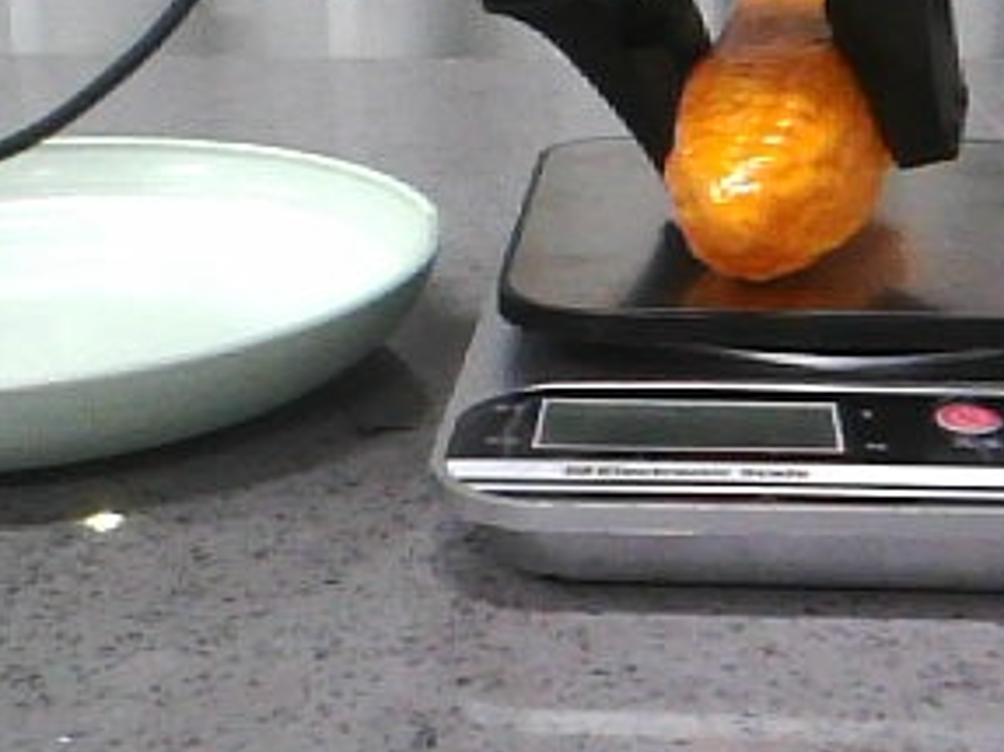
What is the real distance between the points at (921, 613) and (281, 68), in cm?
62.8
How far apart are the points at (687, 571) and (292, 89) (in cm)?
60.9
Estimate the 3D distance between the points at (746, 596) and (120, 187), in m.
0.27
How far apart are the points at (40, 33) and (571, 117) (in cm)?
24.0
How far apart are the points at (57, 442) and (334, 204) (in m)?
0.16
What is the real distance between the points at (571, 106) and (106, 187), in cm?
35.3
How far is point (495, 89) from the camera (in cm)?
83.9
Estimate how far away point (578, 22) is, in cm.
35.0
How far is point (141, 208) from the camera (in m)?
0.48
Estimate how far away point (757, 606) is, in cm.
29.2
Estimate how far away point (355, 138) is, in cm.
77.9
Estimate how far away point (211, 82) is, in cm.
83.9
